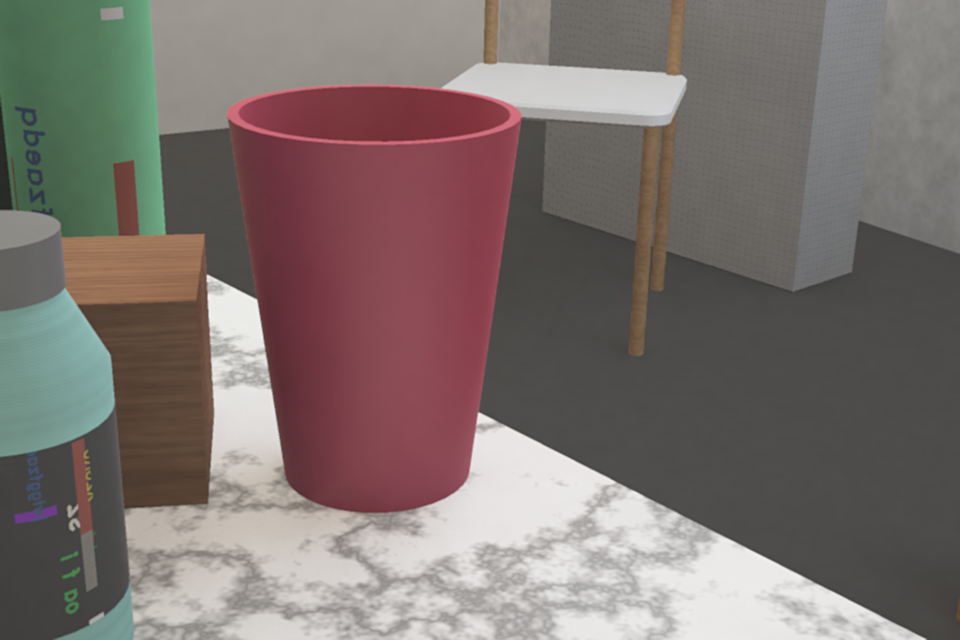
distance the cup at column 375, row 279 and the spot at pixel column 381, row 470
(in millimetres) Tell me briefly. Roughly 59 mm.
farther from camera: the spot at pixel column 845, row 68 than the cup at column 375, row 279? Yes or no? Yes
Which one is deeper in the image, the spot at pixel column 19, row 98 or the spot at pixel column 735, row 165? Answer in a sentence. It's the spot at pixel column 735, row 165.
For the log: distance between the spot at pixel column 461, row 240 and the spot at pixel column 845, row 68 (millimetres)? Answer in a sentence. That's roughly 2471 mm.
Need depth of the spot at pixel column 41, row 158 from the camera. (in millimetres) Tell me briefly. Maybe 440 mm.
I need to know which of the spot at pixel column 381, row 470 and the spot at pixel column 690, row 424 is farther from the camera. Answer in a sentence. The spot at pixel column 690, row 424, it's more distant.
Is the spot at pixel column 461, row 240 less than 600 mm away from where the picture was taken? Yes or no? Yes
